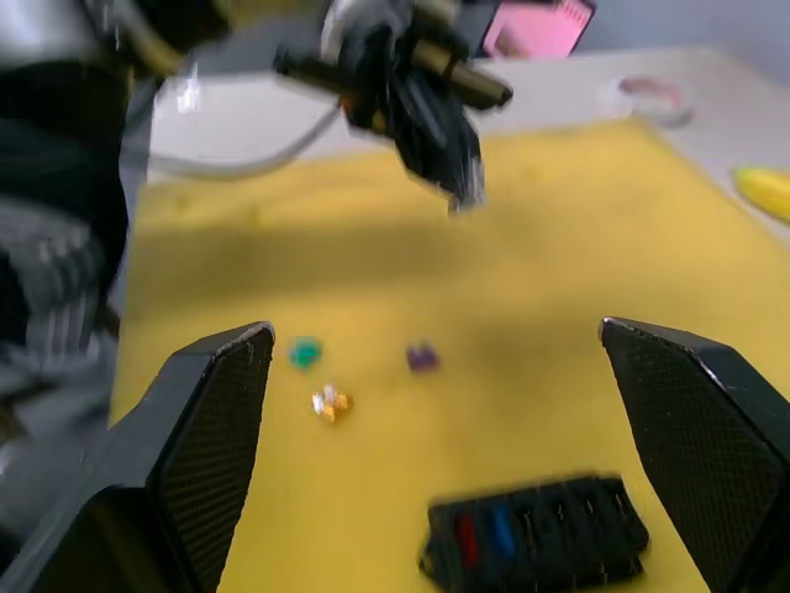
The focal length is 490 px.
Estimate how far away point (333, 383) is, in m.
0.288
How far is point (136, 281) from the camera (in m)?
0.336
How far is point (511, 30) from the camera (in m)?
1.119
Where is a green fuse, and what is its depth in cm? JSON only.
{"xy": [305, 352], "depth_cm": 30.1}
